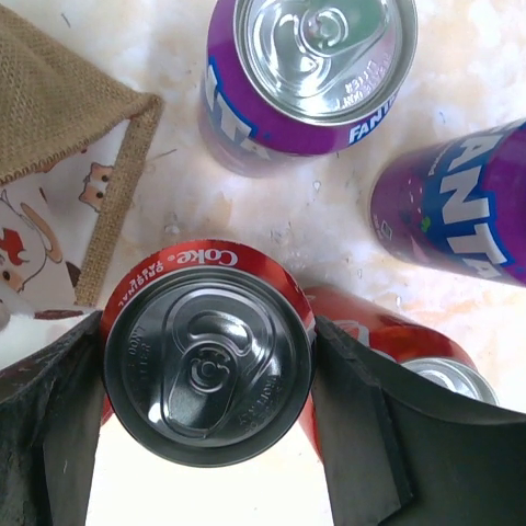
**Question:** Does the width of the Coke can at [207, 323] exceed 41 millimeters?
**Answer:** Yep.

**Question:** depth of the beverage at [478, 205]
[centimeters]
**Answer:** Looks like 15.1 centimeters.

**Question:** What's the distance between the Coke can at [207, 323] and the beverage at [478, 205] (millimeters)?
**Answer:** Approximately 107 millimeters.

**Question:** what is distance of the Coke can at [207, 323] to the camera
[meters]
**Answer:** The Coke can at [207, 323] sits about 0.115 meters away.

